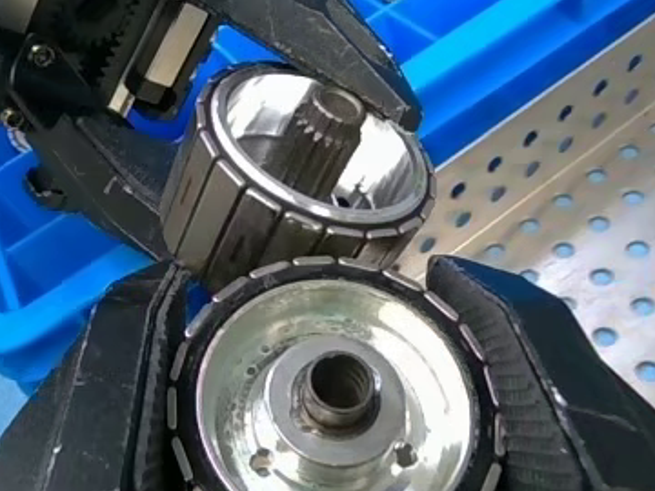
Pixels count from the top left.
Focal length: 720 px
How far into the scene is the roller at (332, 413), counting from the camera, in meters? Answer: It's about 0.072 meters away.
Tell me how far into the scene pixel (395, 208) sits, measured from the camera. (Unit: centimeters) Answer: The camera is 10.1 centimeters from pixel (395, 208).
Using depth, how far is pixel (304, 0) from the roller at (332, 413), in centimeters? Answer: 6.5 centimeters or so.
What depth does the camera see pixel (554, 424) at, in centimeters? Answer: I'd say 6.7 centimeters.
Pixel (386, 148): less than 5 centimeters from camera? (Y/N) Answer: N
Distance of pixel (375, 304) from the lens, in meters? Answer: About 0.084 meters from the camera.
